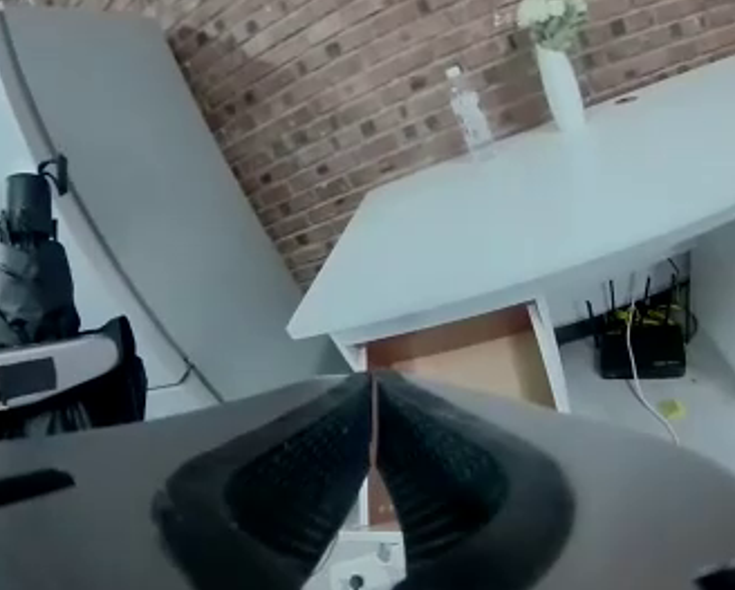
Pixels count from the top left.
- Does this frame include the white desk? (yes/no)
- Yes
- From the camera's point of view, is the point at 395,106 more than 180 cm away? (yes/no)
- No
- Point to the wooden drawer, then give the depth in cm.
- 453,355, 60.2 cm
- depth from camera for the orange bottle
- No orange bottle in view
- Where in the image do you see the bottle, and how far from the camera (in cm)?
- 462,111, 63.7 cm
